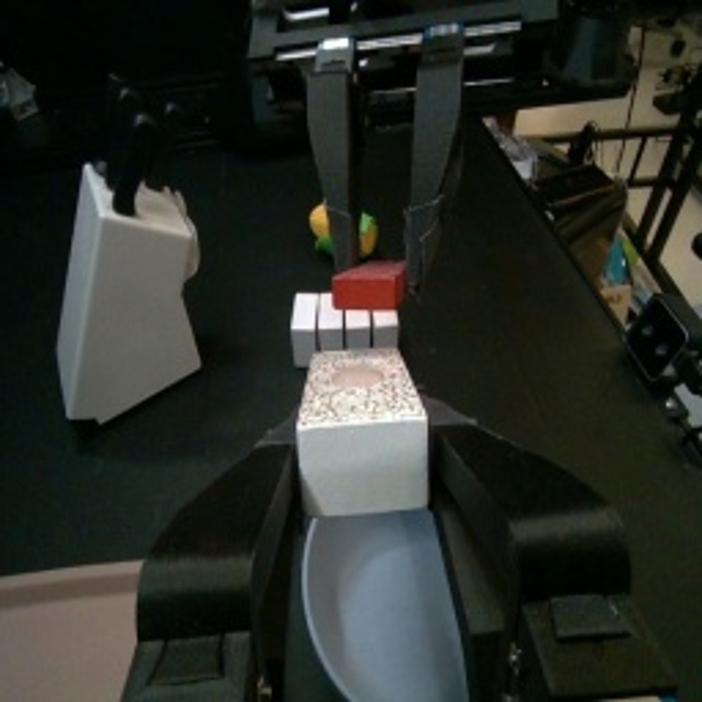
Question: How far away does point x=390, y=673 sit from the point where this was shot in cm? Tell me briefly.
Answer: Looks like 24.2 cm.

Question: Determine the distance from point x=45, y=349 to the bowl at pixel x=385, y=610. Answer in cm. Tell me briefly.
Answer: It comes to 38.7 cm.

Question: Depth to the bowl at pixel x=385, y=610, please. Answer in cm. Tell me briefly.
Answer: 26.5 cm, roughly.

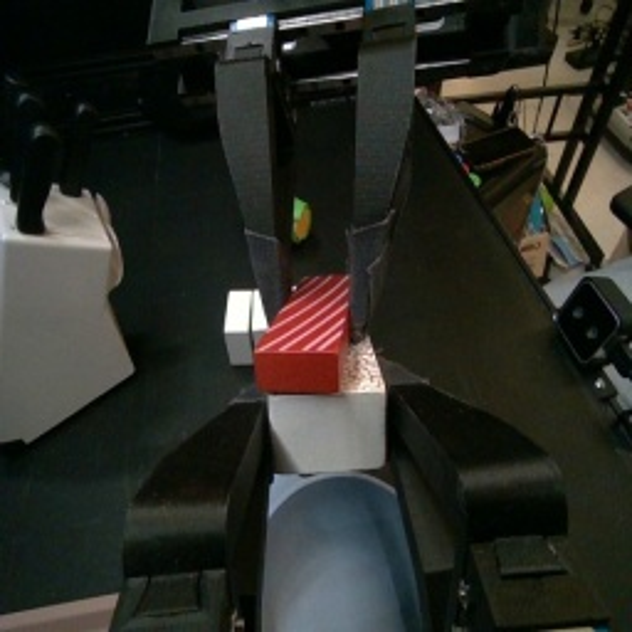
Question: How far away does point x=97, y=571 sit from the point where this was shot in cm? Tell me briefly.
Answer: Looks like 27.2 cm.

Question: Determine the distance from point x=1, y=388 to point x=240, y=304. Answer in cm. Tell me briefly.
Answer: It comes to 18.4 cm.

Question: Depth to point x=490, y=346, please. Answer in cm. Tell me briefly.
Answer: 37.5 cm, roughly.

